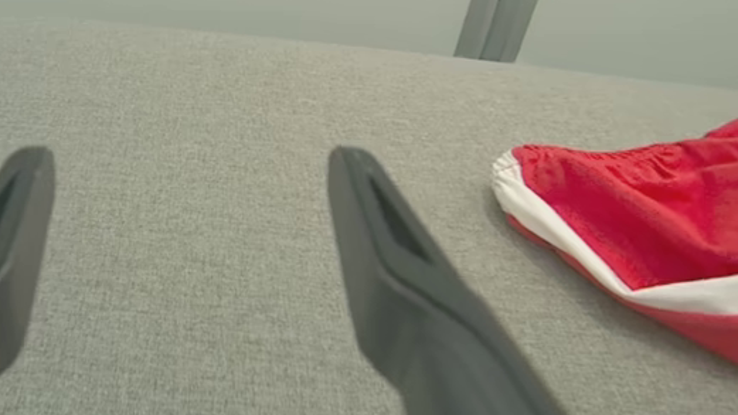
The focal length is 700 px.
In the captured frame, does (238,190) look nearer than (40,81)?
Yes

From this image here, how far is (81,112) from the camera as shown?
0.343 metres

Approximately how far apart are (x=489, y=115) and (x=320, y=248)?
0.178 m

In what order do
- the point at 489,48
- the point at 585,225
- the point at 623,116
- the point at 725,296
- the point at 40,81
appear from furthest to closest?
1. the point at 489,48
2. the point at 623,116
3. the point at 40,81
4. the point at 585,225
5. the point at 725,296

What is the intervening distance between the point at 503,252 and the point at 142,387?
0.169 metres

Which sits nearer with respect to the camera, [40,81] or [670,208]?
[670,208]

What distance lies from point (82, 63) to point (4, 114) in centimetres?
7.8

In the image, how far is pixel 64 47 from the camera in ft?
1.350

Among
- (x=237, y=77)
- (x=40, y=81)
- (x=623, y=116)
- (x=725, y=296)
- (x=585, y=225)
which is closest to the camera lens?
(x=725, y=296)

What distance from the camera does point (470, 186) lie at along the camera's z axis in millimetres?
365

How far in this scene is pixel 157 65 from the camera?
410mm

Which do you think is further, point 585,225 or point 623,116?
point 623,116

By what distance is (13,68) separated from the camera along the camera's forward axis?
373 mm

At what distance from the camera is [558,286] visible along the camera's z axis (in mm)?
319

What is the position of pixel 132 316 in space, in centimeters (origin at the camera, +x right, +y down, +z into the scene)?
(-8.5, 4.1, 24.8)

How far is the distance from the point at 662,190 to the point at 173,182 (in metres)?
0.206

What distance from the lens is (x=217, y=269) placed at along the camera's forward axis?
0.904ft

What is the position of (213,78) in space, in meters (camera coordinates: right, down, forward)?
(-0.090, -0.077, 0.404)

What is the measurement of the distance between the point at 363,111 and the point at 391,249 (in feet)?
1.059

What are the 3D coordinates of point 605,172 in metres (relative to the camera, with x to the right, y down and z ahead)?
(0.095, -0.016, 0.329)

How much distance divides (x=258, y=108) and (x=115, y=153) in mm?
93

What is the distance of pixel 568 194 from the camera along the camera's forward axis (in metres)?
0.329

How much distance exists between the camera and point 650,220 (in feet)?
1.046
